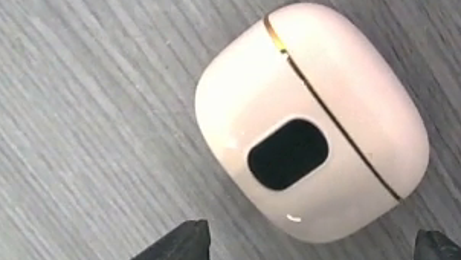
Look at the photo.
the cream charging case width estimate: 43 mm
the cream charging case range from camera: 129 mm
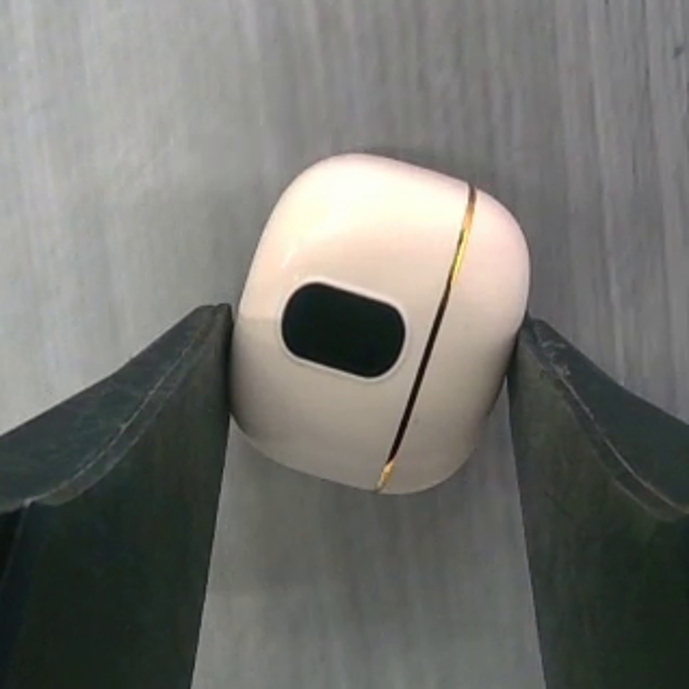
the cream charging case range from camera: 127 mm
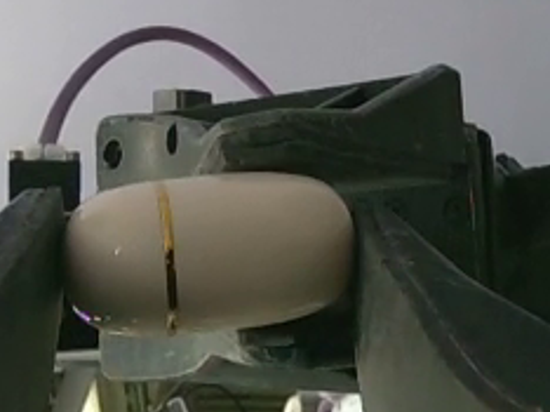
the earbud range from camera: 126 mm
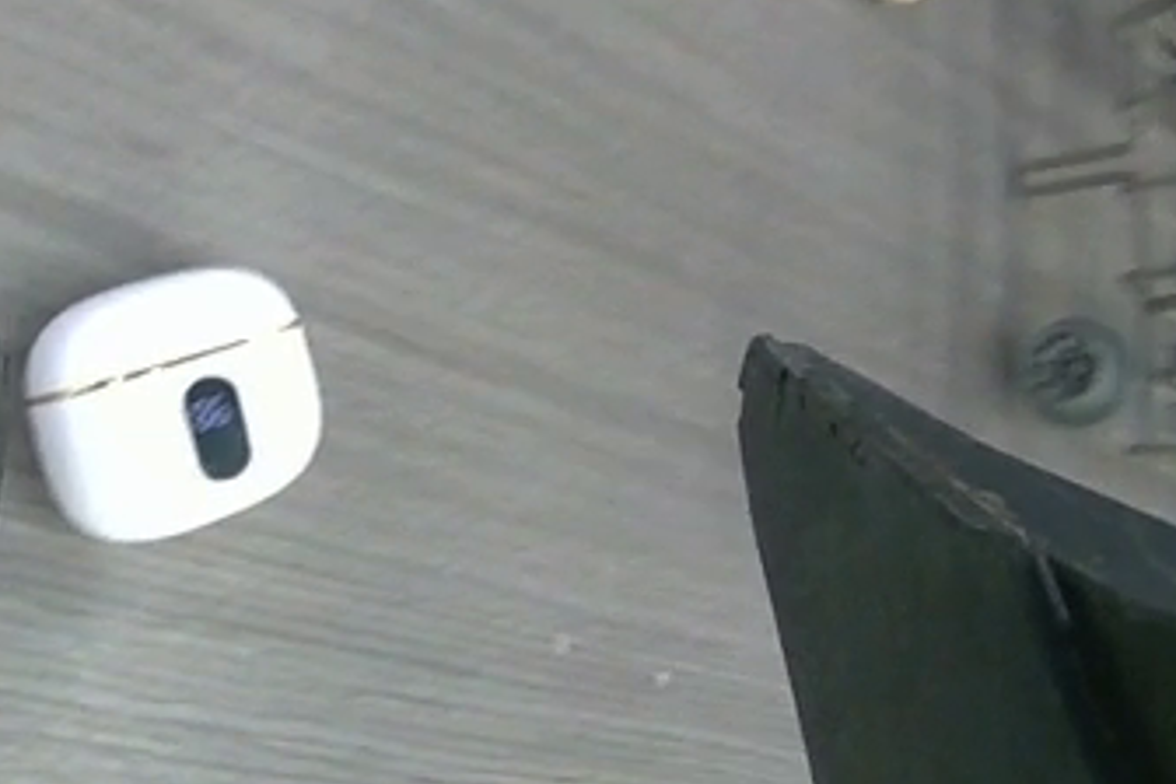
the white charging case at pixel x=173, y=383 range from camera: 237 mm
